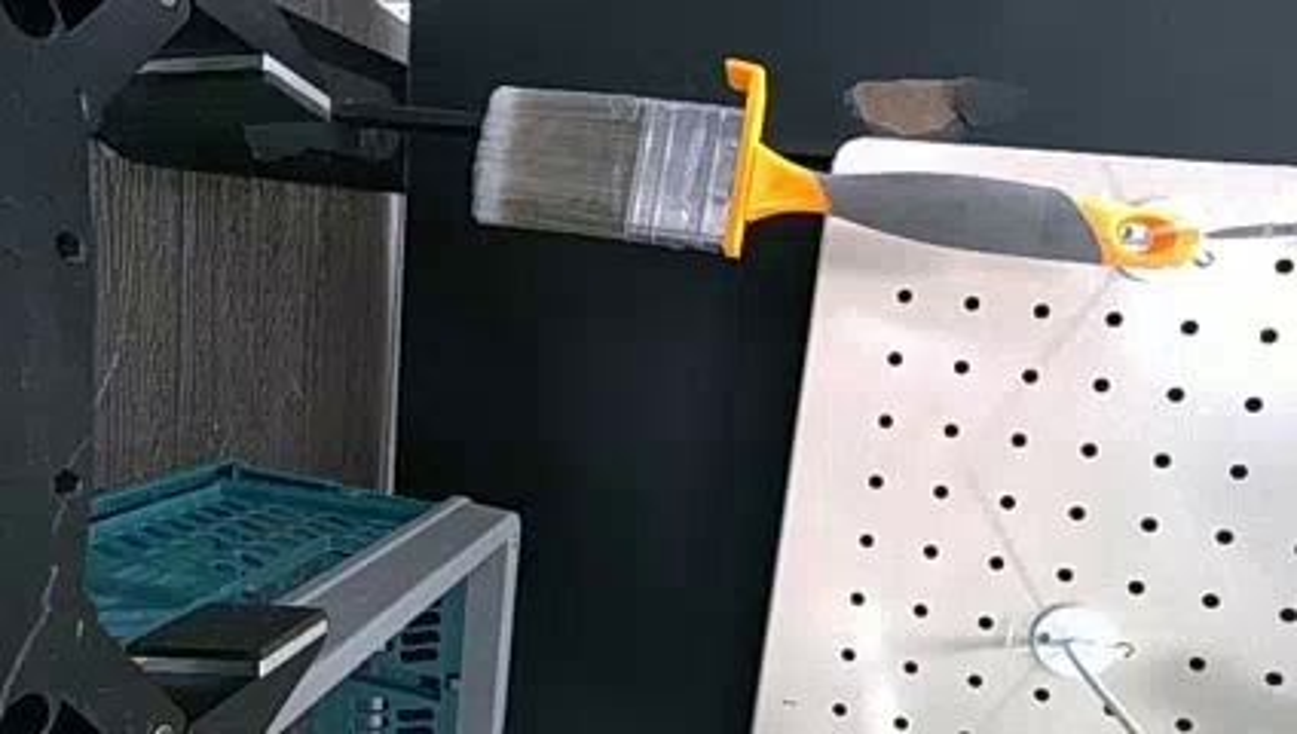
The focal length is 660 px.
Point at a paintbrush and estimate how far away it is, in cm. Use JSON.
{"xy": [604, 166], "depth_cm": 23.9}
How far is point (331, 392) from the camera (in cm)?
40.8
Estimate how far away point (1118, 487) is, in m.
0.300
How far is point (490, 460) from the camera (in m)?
0.409
